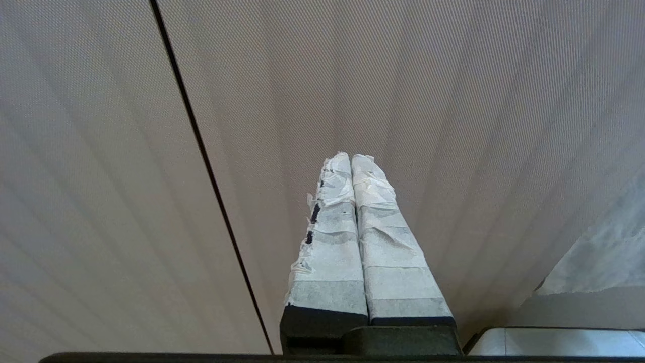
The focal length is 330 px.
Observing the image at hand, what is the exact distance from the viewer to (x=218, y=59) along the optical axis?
213 mm

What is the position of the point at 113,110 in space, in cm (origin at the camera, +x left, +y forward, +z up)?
(15.0, 23.2, 5.3)

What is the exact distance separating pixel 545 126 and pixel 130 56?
0.315m

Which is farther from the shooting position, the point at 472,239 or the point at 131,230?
the point at 472,239

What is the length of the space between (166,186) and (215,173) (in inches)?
1.83

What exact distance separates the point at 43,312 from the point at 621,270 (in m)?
0.785

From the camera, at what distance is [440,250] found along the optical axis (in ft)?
1.244

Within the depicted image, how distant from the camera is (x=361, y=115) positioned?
250 millimetres

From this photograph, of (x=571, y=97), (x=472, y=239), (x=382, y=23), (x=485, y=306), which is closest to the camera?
(x=382, y=23)

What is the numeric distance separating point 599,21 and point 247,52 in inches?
9.13

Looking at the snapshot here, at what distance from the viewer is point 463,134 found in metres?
0.269

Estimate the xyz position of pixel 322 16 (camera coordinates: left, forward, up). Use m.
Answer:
(0.001, 0.200, 0.103)

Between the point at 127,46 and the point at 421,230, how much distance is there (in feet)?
0.991

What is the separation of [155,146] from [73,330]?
1.292 feet

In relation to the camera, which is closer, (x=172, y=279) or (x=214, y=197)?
(x=214, y=197)

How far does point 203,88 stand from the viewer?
0.742 ft

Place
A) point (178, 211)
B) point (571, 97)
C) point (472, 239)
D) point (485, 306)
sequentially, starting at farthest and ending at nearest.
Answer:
point (485, 306), point (472, 239), point (178, 211), point (571, 97)

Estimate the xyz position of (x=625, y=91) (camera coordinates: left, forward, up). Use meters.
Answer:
(-0.234, 0.254, 0.073)

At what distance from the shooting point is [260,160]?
10.71 inches

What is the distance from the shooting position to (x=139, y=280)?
385 mm

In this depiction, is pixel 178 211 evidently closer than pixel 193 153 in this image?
No

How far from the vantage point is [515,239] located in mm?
378

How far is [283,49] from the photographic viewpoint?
21.2 centimetres
